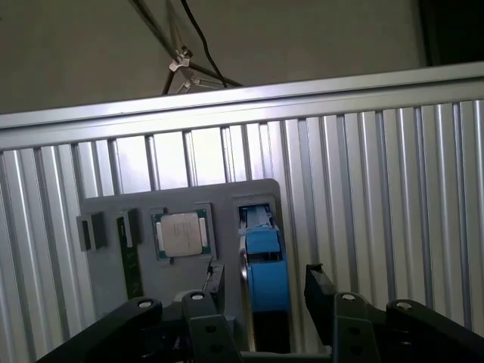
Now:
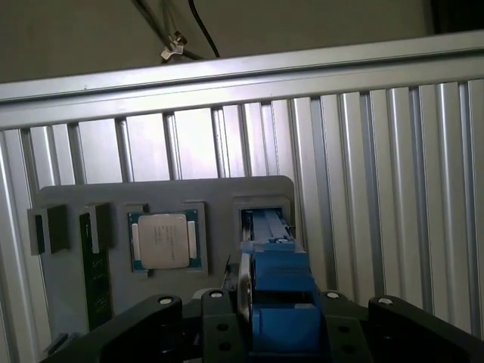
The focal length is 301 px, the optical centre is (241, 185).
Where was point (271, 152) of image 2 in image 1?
[267, 162]
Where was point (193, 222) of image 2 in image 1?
[203, 219]
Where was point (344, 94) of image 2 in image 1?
[325, 117]
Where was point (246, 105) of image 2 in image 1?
[247, 125]
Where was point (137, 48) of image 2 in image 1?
[146, 59]
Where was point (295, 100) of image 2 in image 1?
[286, 121]
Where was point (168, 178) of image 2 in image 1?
[186, 183]
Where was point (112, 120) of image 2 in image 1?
[142, 137]
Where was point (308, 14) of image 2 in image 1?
[306, 28]
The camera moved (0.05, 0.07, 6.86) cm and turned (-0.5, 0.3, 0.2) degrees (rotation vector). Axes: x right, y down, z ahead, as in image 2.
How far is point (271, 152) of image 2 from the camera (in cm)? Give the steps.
In image 1: (267, 162)
Lens distortion: small
Without the rotation = (267, 162) rotated by (0.5, -0.3, -0.2) degrees = (265, 159)
Disparity in y = 159 - 152 = 7 px, too small to triangulate
Depth by eye: about 25.4 cm
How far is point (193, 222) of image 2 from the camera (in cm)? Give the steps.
In image 1: (203, 219)
Lens distortion: small
Without the rotation = (203, 219) rotated by (0.5, -0.3, -0.2) degrees = (202, 216)
Disparity in x = 202 - 193 = 9 px, too small to triangulate
Depth by eye: about 23.2 cm
